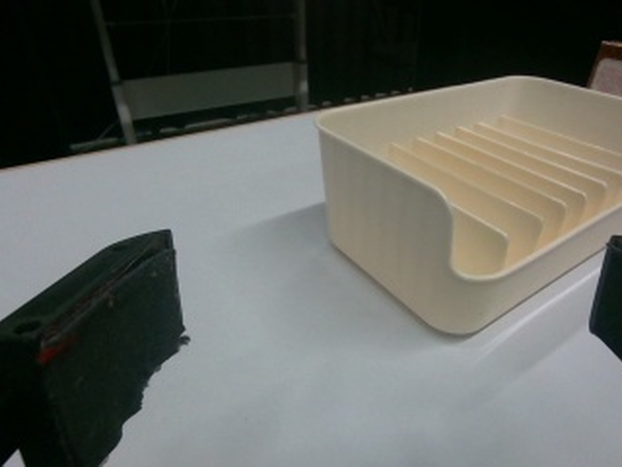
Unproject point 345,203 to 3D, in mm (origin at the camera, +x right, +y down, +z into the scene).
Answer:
(22, -19, 262)

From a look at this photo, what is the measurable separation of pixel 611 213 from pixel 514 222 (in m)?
0.07

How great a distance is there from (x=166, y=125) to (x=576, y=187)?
1.82m

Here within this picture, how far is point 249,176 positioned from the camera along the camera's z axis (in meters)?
0.41

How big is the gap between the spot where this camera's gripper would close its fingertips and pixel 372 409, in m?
0.12

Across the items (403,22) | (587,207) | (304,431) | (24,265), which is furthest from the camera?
(403,22)

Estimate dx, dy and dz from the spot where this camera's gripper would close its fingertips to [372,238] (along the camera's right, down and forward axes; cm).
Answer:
(1.8, -0.5, 13.9)

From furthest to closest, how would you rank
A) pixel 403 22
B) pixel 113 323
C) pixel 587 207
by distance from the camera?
pixel 403 22
pixel 587 207
pixel 113 323

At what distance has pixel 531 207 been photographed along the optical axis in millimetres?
245

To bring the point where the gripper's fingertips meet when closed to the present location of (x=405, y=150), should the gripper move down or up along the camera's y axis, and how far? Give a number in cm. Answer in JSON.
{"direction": "up", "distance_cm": 6.7}

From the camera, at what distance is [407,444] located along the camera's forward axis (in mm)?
185

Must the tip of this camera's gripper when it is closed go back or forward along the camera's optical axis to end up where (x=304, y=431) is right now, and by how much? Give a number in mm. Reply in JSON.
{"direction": "forward", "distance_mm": 81}

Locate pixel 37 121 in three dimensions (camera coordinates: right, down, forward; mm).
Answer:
(-918, -378, 1499)

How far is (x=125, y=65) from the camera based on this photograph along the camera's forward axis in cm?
160.2

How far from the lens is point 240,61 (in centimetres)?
178.3

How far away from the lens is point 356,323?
247 millimetres

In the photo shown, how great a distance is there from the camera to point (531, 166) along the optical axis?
0.932 ft

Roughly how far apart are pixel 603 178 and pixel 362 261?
173 mm

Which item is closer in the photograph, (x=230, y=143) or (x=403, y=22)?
(x=230, y=143)

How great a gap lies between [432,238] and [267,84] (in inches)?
71.61

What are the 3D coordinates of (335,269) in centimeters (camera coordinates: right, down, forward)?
(1.7, 2.5, 28.9)

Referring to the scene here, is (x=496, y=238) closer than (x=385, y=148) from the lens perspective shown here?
Yes

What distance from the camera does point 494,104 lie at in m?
0.35

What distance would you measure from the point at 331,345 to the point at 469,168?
15.0 cm

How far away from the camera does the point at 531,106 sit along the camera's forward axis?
13.86 inches

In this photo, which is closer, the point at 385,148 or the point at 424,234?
the point at 424,234

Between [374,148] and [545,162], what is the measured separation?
11.8 centimetres
